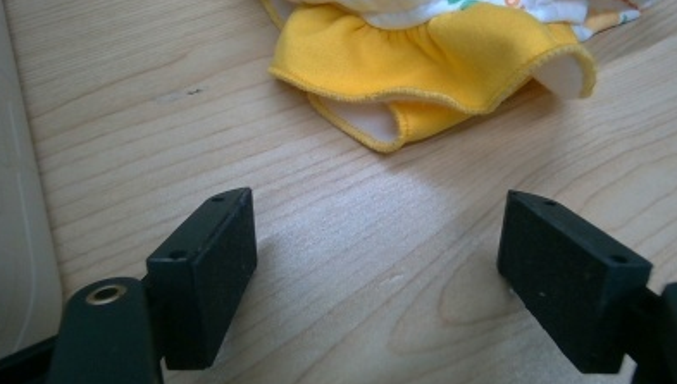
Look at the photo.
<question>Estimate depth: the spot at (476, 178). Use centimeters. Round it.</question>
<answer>12 centimeters</answer>
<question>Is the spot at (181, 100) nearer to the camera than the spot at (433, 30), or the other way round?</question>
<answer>The spot at (433, 30)</answer>
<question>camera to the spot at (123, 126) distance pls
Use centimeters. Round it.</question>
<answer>13 centimeters</answer>
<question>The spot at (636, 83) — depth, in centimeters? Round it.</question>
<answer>14 centimeters</answer>
